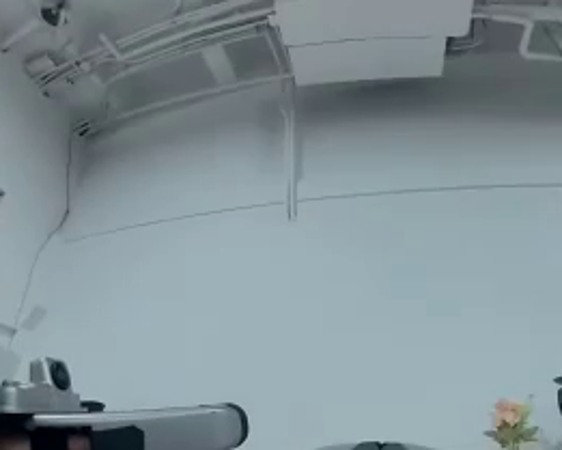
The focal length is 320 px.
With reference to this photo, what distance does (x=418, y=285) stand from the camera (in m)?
1.29

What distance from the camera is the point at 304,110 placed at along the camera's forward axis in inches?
84.39

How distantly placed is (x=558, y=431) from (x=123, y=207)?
264.5cm

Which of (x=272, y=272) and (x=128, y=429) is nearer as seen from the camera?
(x=128, y=429)

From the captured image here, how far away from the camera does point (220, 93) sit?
8.027 feet

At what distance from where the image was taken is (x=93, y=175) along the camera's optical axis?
2.51m

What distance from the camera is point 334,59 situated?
70.18 inches

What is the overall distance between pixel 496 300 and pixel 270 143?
5.033ft

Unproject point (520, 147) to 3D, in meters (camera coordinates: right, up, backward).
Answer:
(1.286, 0.497, -1.497)

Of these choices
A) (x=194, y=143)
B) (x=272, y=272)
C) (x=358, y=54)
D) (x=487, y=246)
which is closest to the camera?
(x=487, y=246)

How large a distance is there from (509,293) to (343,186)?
0.98 metres

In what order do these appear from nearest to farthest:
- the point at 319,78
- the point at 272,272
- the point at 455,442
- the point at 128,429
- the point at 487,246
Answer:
the point at 128,429, the point at 455,442, the point at 487,246, the point at 272,272, the point at 319,78

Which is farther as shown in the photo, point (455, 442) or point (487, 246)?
point (487, 246)

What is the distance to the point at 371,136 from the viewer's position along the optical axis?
72.51 inches

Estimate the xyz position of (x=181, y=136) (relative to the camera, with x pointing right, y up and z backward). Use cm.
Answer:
(-69.0, 60.8, -234.3)

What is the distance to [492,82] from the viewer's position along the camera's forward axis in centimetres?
184.2

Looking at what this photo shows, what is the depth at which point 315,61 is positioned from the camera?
181.5 cm

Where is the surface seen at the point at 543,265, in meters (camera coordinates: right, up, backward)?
(1.150, -0.145, -1.122)

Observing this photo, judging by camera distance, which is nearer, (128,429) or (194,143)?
(128,429)

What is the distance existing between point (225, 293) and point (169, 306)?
1.067 feet

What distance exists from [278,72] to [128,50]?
1008 mm

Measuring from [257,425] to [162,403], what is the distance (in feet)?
1.65

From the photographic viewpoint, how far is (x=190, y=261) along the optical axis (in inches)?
69.78
